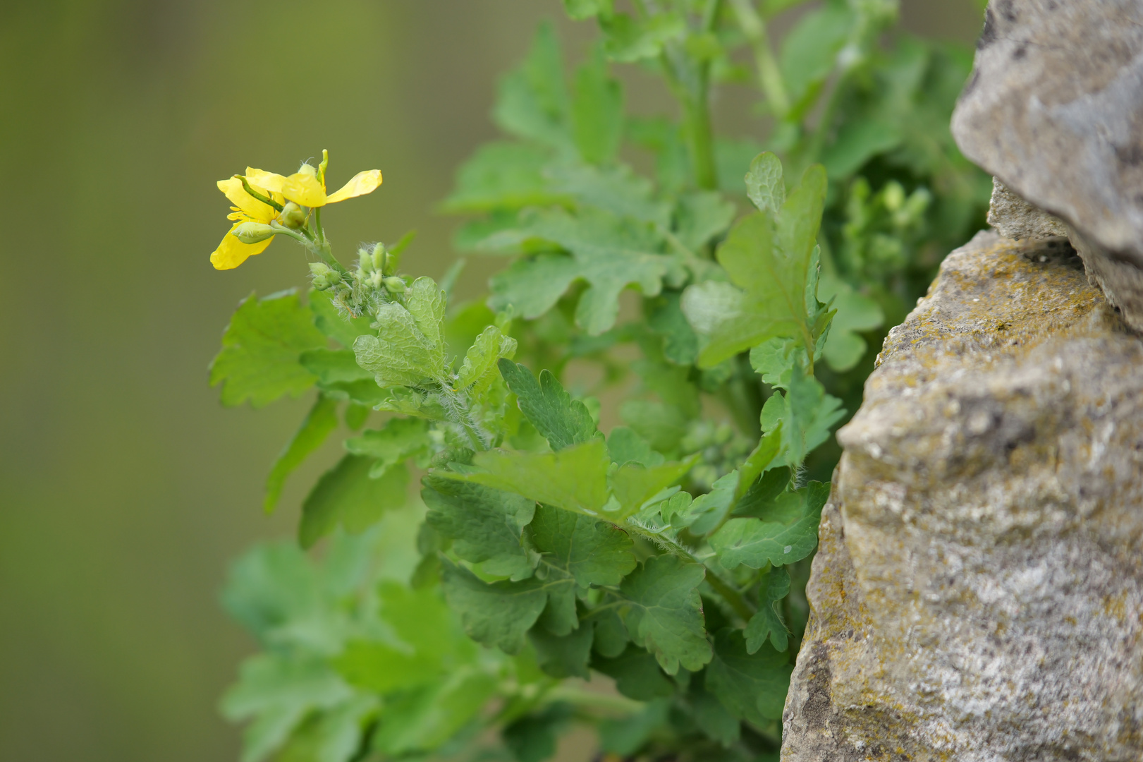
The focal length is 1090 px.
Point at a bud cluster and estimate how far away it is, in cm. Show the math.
Position in the image: (362, 281)
Edges: (314, 287), (401, 278)
Apparent size = √((401 - 314)² + (287 - 278)²) = 87 px
Actual size ≈ 1.3 cm
Distance from the camera = focal length × actual size / apparent size = 1090 × 1.3 / 87 = 16.3 cm
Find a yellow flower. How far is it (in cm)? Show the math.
Position in the image: (279, 193)
Edges: (211, 254), (379, 169)
Apparent size = √((379 - 211)² + (254 - 169)²) = 188 px
Actual size ≈ 2.8 cm
Distance from the camera = focal length × actual size / apparent size = 1090 × 2.8 / 188 = 16.2 cm
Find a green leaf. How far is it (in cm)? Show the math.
Position in the image: (763, 279)
Edges: (708, 366), (824, 172)
Apparent size = √((824 - 708)² + (366 - 172)²) = 226 px
Actual size ≈ 3.2 cm
Distance from the camera = focal length × actual size / apparent size = 1090 × 3.2 / 226 = 15.4 cm
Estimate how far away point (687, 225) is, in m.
0.236
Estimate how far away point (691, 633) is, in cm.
17.0
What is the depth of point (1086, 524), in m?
0.146
